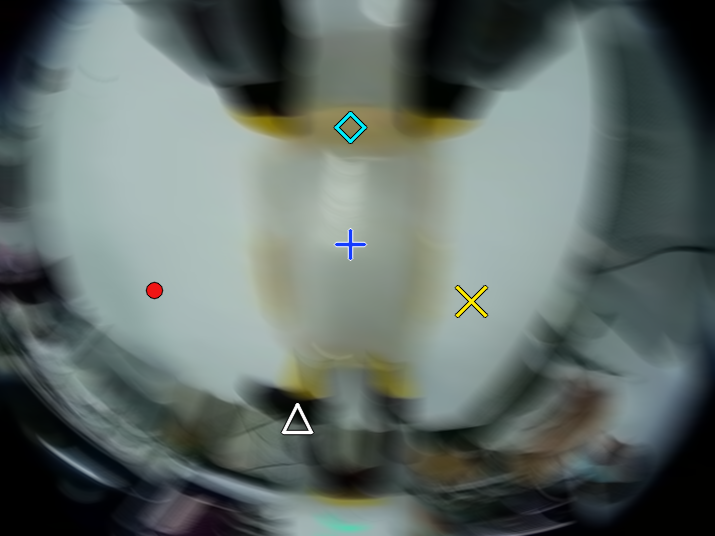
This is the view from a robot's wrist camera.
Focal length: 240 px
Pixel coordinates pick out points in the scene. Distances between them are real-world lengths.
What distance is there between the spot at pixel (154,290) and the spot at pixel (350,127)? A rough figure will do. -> Approx. 28 centimeters
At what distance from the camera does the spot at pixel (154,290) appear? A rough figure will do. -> Approx. 20 centimeters
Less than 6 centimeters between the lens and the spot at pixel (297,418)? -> No
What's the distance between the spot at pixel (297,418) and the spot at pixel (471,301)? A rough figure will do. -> Approx. 17 centimeters
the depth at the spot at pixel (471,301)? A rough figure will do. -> Approx. 18 centimeters
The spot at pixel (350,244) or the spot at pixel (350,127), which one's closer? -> The spot at pixel (350,127)
